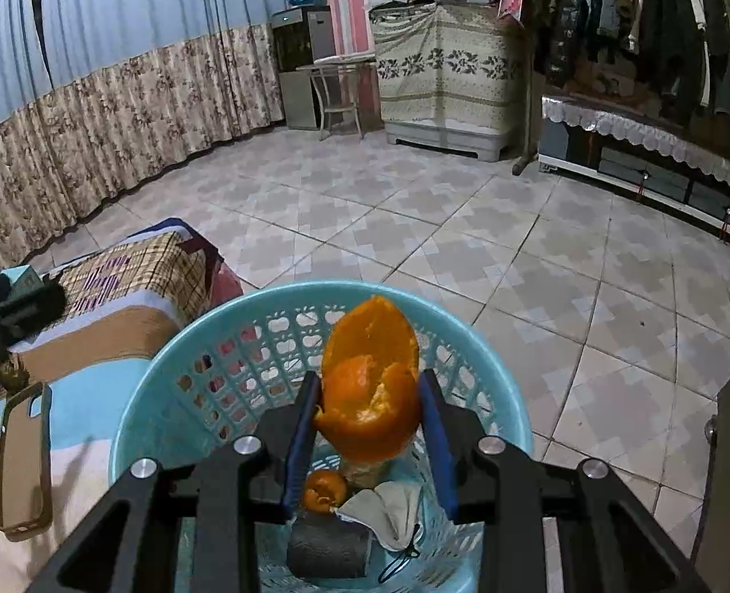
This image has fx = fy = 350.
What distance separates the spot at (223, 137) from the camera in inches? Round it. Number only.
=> 98
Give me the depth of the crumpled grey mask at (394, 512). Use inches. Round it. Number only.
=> 12
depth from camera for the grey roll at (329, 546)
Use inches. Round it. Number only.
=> 11
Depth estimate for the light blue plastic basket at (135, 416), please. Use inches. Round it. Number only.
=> 7
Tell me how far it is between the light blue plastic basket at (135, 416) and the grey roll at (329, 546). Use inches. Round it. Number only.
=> 9
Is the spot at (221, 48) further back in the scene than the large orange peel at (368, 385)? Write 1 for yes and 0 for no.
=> 1
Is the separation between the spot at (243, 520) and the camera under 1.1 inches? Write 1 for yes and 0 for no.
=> 0
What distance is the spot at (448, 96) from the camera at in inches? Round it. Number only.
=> 64
